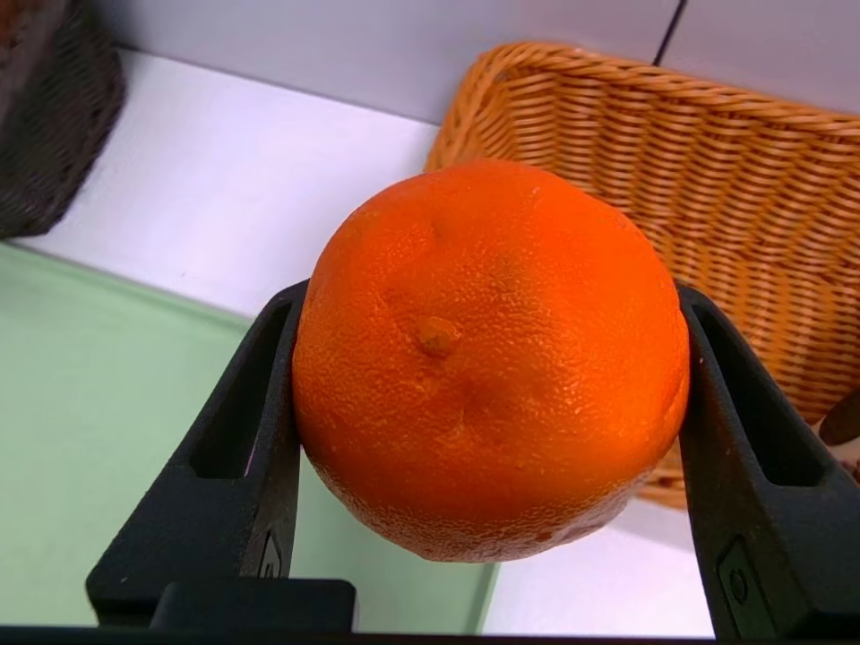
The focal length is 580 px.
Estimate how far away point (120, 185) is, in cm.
37.7
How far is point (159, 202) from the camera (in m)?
0.37
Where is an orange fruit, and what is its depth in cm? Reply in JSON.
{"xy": [492, 356], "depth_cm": 8.0}
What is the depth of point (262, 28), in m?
0.36
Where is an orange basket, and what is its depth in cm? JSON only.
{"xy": [814, 211], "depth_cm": 29.6}
